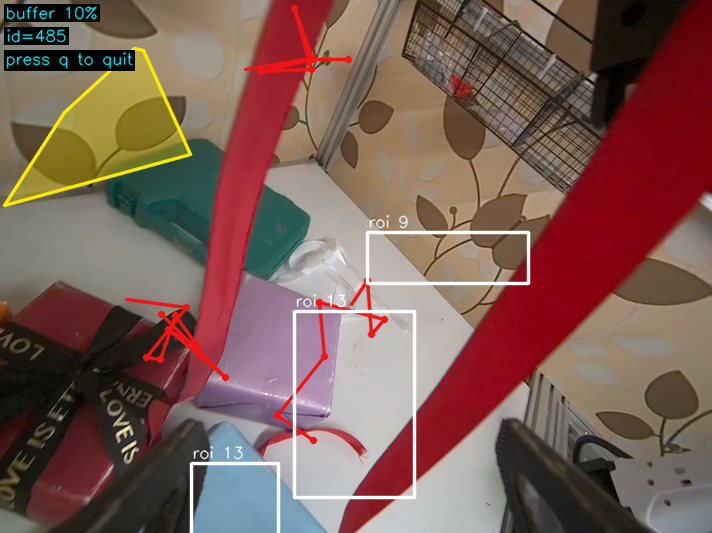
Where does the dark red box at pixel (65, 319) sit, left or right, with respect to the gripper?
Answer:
left
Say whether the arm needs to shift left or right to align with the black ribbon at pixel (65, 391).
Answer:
left
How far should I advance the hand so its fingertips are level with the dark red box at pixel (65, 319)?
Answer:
14.5 centimeters
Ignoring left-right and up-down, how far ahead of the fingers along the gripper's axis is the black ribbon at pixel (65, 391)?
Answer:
9.3 centimeters
